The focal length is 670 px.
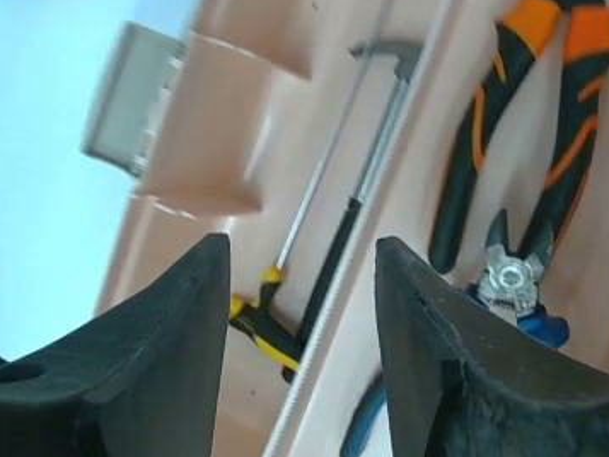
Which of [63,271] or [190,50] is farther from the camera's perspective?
[63,271]

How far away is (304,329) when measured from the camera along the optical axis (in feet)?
1.52

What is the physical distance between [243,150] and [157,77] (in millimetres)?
97

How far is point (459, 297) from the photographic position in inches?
4.16

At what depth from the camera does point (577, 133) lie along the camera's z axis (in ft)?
0.94

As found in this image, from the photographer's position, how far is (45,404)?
0.05 metres

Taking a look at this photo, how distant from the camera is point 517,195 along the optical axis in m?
0.30

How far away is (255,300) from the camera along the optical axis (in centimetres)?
47.8

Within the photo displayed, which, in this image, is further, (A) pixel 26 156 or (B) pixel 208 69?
(A) pixel 26 156

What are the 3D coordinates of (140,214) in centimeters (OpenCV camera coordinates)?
(-9.9, -0.9, 40.4)

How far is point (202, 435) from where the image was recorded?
115 mm

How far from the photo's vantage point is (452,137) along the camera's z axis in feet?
1.02

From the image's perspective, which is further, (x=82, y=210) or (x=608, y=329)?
(x=82, y=210)

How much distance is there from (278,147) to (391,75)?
9.4cm

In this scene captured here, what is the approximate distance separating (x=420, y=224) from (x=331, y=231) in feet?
0.50

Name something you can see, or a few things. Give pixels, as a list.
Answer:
- hammer (342, 232)

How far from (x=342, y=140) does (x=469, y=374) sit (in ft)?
1.29

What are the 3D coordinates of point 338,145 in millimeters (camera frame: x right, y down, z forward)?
(24, -58, 461)
